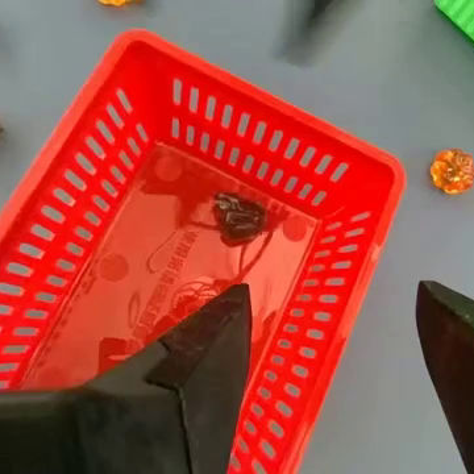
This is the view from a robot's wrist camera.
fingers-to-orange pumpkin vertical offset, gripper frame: 0.01 m up.
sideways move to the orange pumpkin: 0.07 m right.
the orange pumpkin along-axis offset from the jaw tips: 0.12 m.
